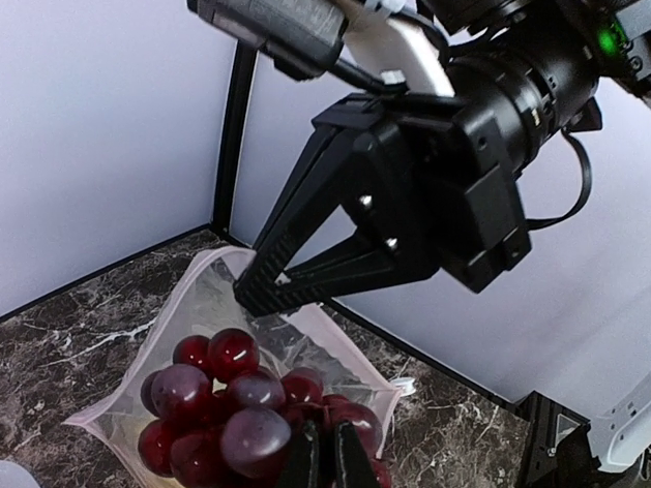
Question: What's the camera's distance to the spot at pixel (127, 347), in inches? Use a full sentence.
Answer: The distance from the camera to the spot at pixel (127, 347) is 16.4 in.

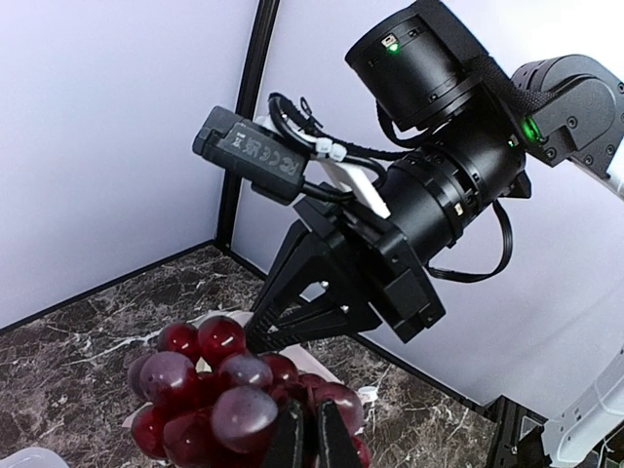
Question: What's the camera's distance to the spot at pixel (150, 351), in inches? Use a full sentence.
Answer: The distance from the camera to the spot at pixel (150, 351) is 18.2 in.

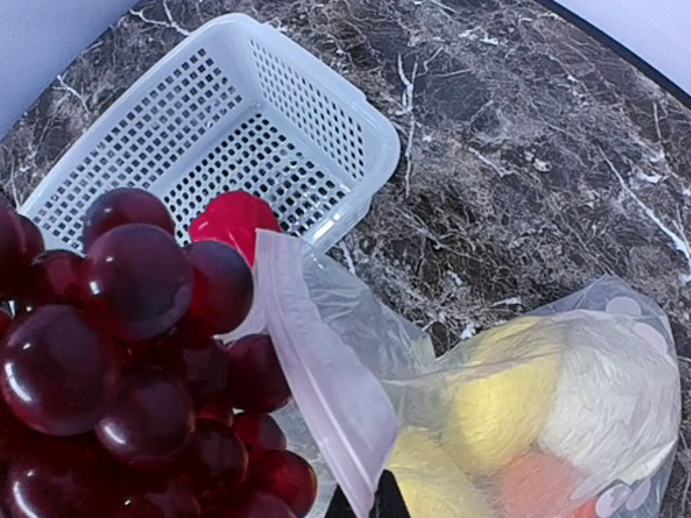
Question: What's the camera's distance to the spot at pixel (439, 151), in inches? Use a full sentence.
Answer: The distance from the camera to the spot at pixel (439, 151) is 16.4 in.

